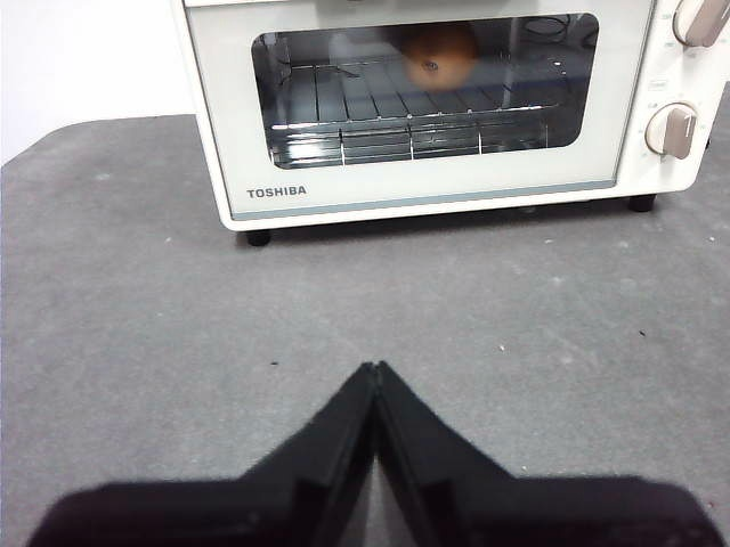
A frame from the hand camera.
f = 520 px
### Quick one: depth of the point at (220,290) (inches)? No need to be exact.
I'd estimate 15 in.

### Which of the point at (558,430) and the point at (517,222) is at the front, depth-wise?
The point at (558,430) is closer to the camera.

### Guess how far the point at (110,144) is from the lens. Give it in inches. No need to be exact.
Roughly 25 in.

### The point at (416,427) or the point at (610,158), which one's closer?
The nearer one is the point at (416,427).

